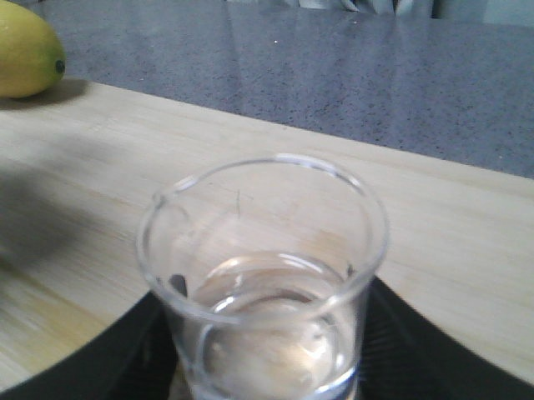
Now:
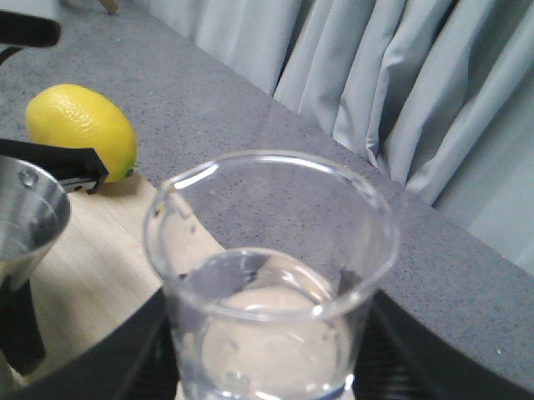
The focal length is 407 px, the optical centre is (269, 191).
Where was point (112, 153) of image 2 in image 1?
[25, 42]
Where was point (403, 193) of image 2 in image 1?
[395, 19]
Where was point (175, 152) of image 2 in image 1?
[129, 65]
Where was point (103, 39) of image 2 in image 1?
hidden
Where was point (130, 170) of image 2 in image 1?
[59, 61]
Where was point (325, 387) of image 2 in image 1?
moved
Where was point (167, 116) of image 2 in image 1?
[114, 45]
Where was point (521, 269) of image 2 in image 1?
out of view
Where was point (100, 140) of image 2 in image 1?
[5, 31]
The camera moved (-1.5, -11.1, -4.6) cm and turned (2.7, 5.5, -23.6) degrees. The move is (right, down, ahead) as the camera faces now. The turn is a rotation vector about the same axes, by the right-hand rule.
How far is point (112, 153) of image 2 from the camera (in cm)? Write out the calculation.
Match in image 1: (25, 42)
Lens distortion: small
Corrected for the turn = (25, 42) rotated by (-2.7, -5.5, 23.6) degrees = (57, -40)
Shift in y = -40 − 153 = -193 px
Pixels from centre = -40 − 191 = -231 px
Depth = (focal length × move down − pixels from centre × move ahead) / shift = (407 × (-11.1) − (-231) × (-4.6)) / (-193) = (-4517.7 − 1062.6) / (-193) = -5580.3 / (-193) = 28.9 cm
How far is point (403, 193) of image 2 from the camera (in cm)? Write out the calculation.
Match in image 1: (395, 19)
Lens distortion: small
Corrected for the turn = (395, 19) rotated by (-2.7, -5.5, 23.6) degrees = (404, 99)
Shift in y = 99 − 193 = -94 px
Pixels from centre = 99 − 191 = -92 px
Depth = (focal length × move down − pixels from centre × move ahead) / shift = (407 × (-11.1) − (-92) × (-4.6)) / (-94) = (-4517.7 − 423.2) / (-94) = -4940.9 / (-94) = 52.6 cm
